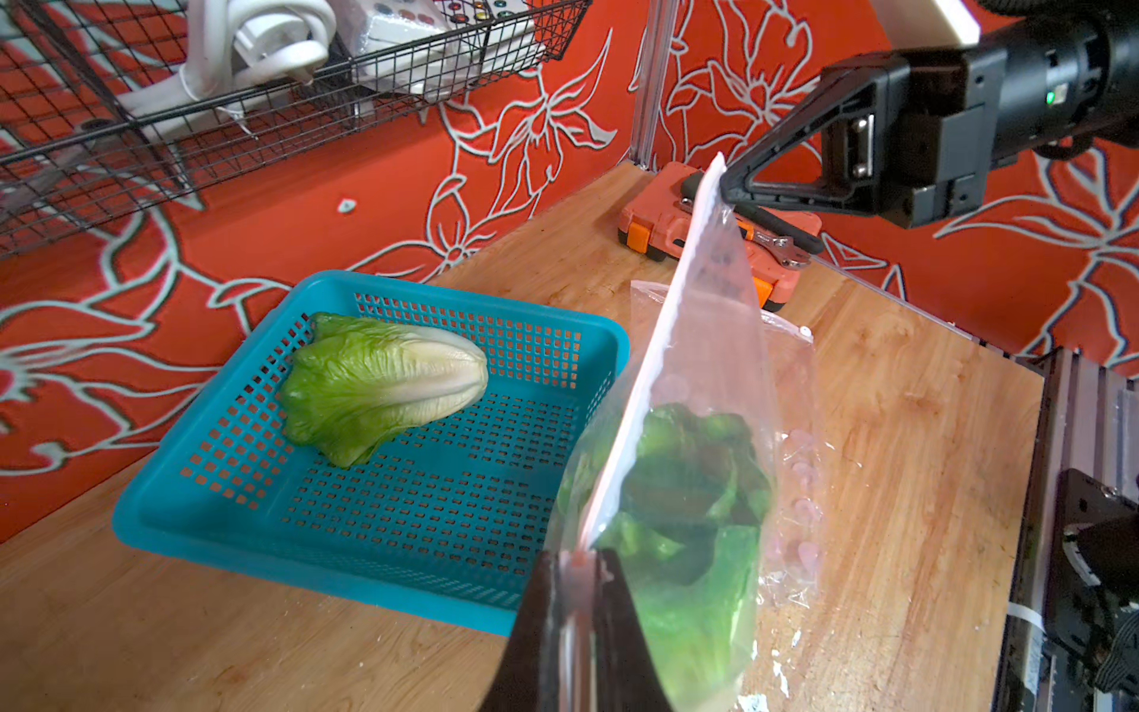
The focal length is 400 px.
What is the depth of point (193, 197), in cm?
34.8
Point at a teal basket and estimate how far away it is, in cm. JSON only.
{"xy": [417, 532], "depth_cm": 37.5}
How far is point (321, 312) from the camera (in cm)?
40.5
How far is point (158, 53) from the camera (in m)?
0.287
